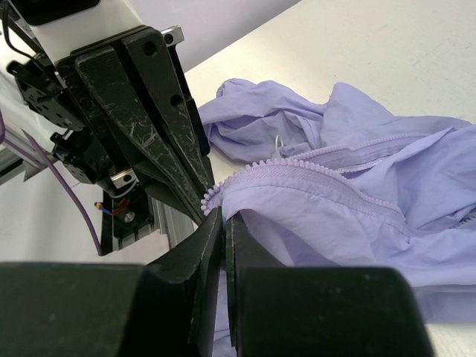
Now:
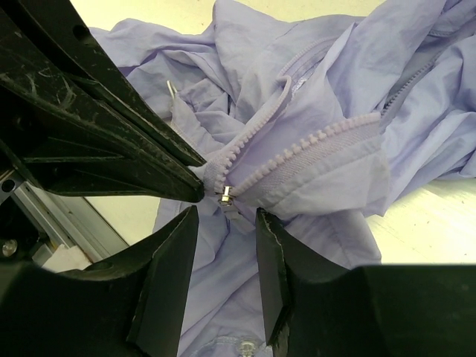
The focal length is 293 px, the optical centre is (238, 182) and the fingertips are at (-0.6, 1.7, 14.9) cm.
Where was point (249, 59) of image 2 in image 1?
[338, 136]
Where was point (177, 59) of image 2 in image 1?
[291, 120]
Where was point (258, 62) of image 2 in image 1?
[345, 140]
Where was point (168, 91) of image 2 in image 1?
[275, 144]
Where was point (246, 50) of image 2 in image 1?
[341, 128]
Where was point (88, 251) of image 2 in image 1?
[172, 241]
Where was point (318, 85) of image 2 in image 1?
[379, 172]
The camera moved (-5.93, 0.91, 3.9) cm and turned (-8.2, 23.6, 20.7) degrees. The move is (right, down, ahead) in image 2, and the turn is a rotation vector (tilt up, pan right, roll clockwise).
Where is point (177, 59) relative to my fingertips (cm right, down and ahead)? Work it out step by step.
Match in image 1: (291, 120)
Lens distortion: small
Without the rotation = (291, 120) rotated by (8.2, -23.6, -20.7) degrees = (135, 79)
Shift in x = 135 - 177 = -42 px
Pixels from centre = 135 - 238 = -103 px
Depth = (focal length · move right - pixels from centre · move ahead) / shift = (293 · (-5.93) - (-103) · 3.9) / (-42) = (-1737.49 - (-401.7)) / (-42) = -1335.79 / (-42) = 31.8 cm
Right of the camera ≈ -6.7 cm
Down from the camera ≈ -13.6 cm
From the fingertips = (right, down, depth) - fingertips = (-6.7, -13.6, 31.8) - (-0.6, 1.7, 14.9) = (-6.1, -15.3, 16.9) cm
Between the fingers? no
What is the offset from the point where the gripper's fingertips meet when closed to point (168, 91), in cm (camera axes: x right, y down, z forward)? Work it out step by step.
Match in image 1: (275, 144)
Lens distortion: small
Without the rotation = (275, 144) rotated by (8.2, -23.6, -20.7) degrees = (128, 109)
Shift in x = 128 - 168 = -40 px
Pixels from centre = 128 - 238 = -110 px
Depth = (focal length · move right - pixels from centre · move ahead) / shift = (293 · (-5.93) - (-110) · 3.9) / (-40) = (-1737.49 - (-429)) / (-40) = -1308.49 / (-40) = 32.7 cm
Right of the camera = (x - centre x) · depth / focal length = (168 - 238) · 32.7 / 293 = -7.8 cm
Down from the camera = (y - centre y) · depth / focal length = (91 - 182) · 32.7 / 293 = -10.2 cm
From the fingertips = (right, down, depth) - fingertips = (-7.8, -10.2, 32.7) - (-0.6, 1.7, 14.9) = (-7.2, -11.9, 17.8) cm
Between the fingers? no
